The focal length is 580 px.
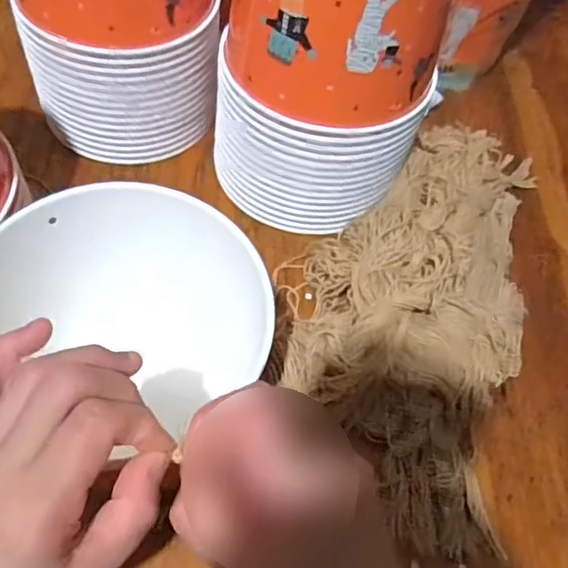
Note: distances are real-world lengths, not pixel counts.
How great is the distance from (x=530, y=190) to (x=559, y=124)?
0.344 ft

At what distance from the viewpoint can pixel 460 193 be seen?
1.589 ft

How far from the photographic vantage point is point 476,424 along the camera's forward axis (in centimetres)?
42.3

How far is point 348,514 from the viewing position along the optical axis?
0.362m

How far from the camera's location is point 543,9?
2.381 ft

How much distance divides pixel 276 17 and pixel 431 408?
26.9 centimetres

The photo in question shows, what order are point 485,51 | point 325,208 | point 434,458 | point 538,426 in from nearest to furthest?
point 434,458 → point 538,426 → point 325,208 → point 485,51

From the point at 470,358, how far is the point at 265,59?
0.790 ft

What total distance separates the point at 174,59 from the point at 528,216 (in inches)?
13.30

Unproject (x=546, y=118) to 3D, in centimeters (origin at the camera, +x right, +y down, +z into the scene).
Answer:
(26.1, -16.5, 61.3)

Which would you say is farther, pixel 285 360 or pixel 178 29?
pixel 178 29

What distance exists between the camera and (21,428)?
20.7 centimetres

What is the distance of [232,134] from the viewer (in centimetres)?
47.3

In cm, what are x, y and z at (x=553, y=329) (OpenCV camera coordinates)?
(21.1, 3.7, 47.5)

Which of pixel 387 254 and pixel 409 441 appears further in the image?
pixel 387 254

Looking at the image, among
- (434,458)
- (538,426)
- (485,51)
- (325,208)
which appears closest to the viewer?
(434,458)

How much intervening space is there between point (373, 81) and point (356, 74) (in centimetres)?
1.5

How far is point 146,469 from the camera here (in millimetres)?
229

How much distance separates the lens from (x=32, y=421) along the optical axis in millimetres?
208

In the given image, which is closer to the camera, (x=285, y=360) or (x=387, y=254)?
(x=285, y=360)

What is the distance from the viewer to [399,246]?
43.8cm

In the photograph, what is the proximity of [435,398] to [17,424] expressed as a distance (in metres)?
0.268

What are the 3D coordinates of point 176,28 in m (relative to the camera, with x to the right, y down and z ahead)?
(-0.083, -0.193, 0.440)
